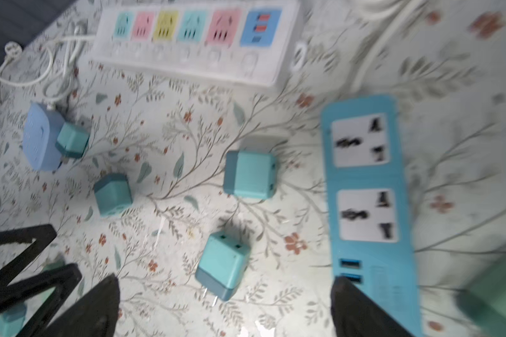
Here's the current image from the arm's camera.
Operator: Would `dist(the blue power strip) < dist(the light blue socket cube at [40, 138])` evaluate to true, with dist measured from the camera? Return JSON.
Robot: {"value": "yes"}
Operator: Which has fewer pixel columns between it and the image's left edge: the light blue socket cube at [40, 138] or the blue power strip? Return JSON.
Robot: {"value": "the light blue socket cube"}
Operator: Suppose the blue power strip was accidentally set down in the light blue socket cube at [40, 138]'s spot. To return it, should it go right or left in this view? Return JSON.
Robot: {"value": "right"}
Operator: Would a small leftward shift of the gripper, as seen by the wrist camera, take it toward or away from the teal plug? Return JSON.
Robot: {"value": "toward"}
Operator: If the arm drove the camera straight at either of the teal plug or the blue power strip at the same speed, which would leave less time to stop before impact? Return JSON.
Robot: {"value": "the blue power strip"}
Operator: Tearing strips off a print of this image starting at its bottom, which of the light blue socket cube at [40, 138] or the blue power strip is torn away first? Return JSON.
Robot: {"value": "the blue power strip"}
